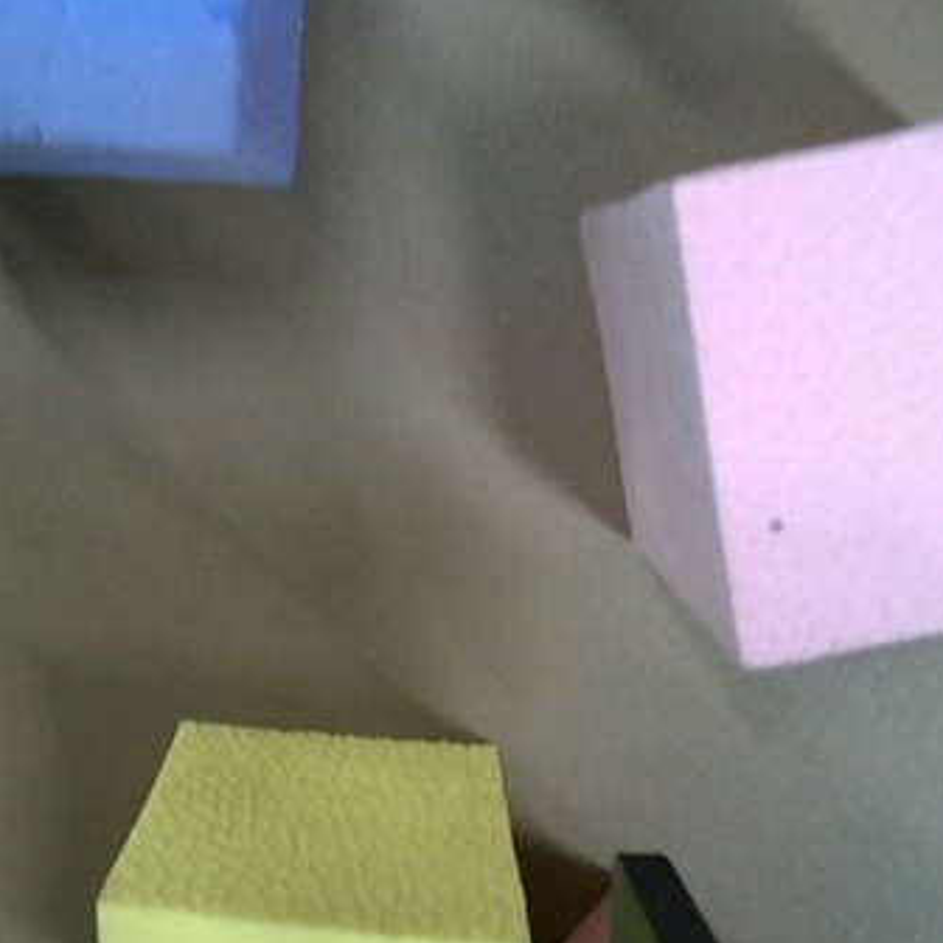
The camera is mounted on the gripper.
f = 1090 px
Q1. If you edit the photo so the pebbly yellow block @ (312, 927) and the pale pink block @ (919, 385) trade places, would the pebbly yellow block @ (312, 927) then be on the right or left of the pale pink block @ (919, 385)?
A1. Right.

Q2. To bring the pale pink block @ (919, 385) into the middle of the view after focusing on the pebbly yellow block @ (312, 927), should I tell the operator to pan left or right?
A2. Right.

